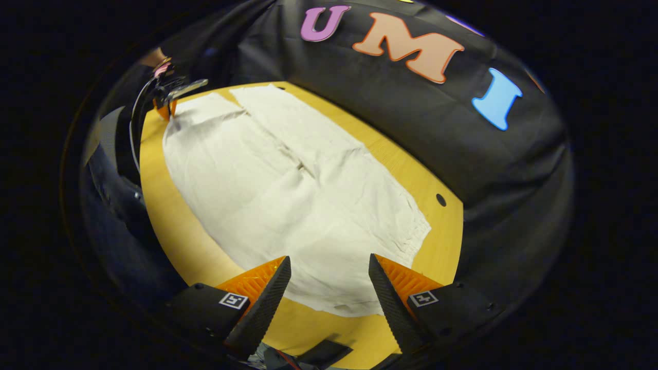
Depth check: which is nearer the camera, the point at (440, 217) or the point at (324, 172)?
the point at (324, 172)

Estimate depth: the point at (282, 112). Use mm.
429 mm

If I'm looking through this camera, how far away is the point at (300, 140) (mm)?
361 mm

Looking at this photo, is the point at (307, 122) or the point at (330, 275) farther from where the picture was taken?
the point at (307, 122)

I need the actual distance from the point at (200, 121) to the point at (300, 140), not the on-screen one. Use mm.
284 mm

What's the depth to the point at (200, 121) (mm)?
290 mm

